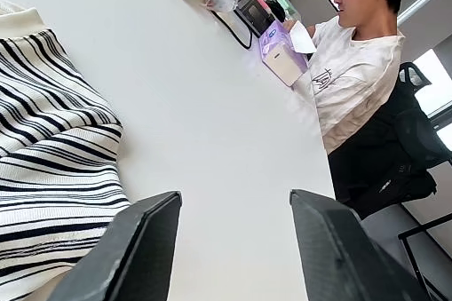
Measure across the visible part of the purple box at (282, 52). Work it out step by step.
Physical size ≈ 14.5 cm
Endpoints: (264, 33), (302, 74)
Size in pixels = √((302 − 264)² + (74 − 33)²) = 56 px
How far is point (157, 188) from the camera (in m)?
0.218
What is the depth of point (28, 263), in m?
0.127
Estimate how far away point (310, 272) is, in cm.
8.0
